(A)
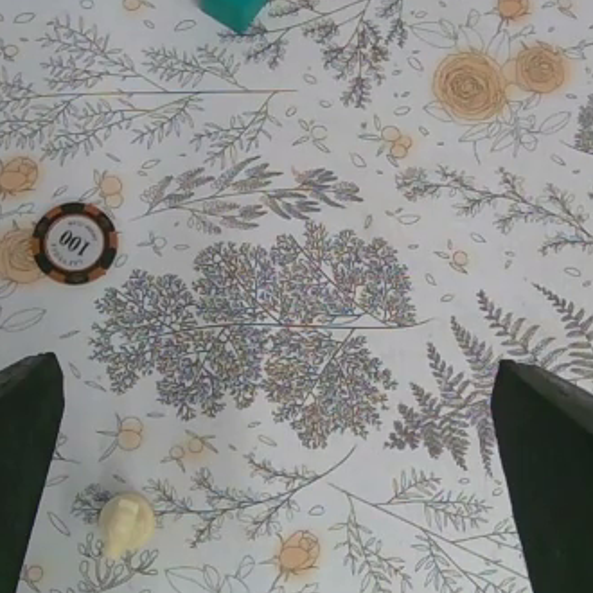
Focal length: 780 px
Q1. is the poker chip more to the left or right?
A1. left

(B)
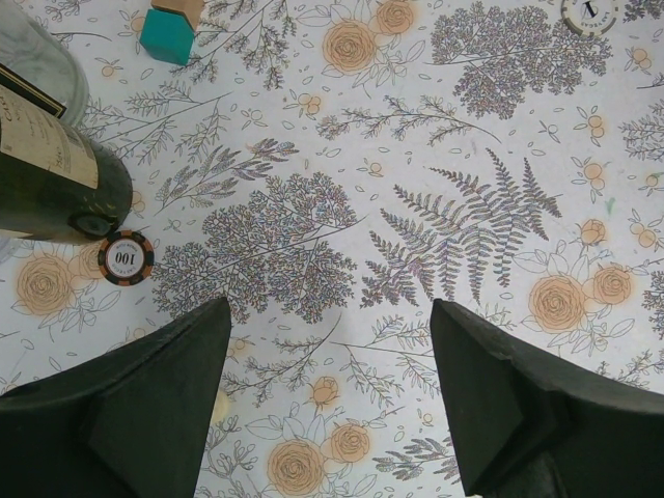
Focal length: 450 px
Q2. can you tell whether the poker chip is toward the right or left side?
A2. left

